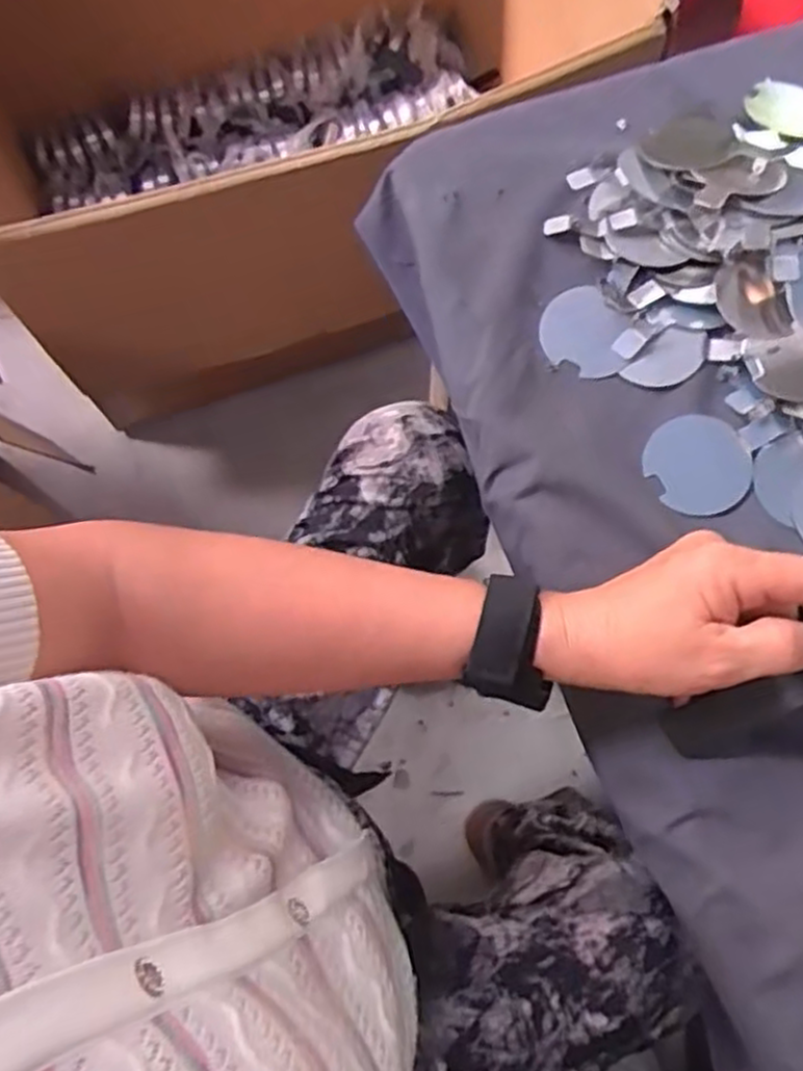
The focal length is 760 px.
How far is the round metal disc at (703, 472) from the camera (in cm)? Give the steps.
Edge pixels: (641, 464), (753, 464)
Actual size ≈ 6.1 cm
Size in the image = 753 − 641 = 112 px
Depth = focal length × actual size ÷ size in the image = 760 × 6.1 ÷ 112 = 41.4 cm
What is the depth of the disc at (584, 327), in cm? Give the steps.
Edge pixels: (585, 285), (585, 379)
Actual size ≈ 5.4 cm
Size in the image = 379 − 285 = 94 px
Depth = focal length × actual size ÷ size in the image = 760 × 5.4 ÷ 94 = 43.7 cm
